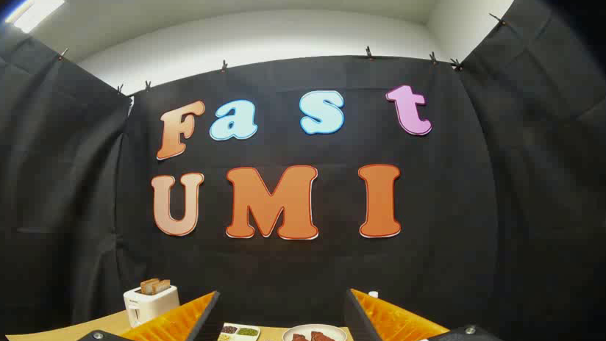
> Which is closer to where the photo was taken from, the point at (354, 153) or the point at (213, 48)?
The point at (354, 153)
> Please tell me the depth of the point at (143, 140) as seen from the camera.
1024 mm
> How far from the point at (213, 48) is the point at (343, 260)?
1614 mm
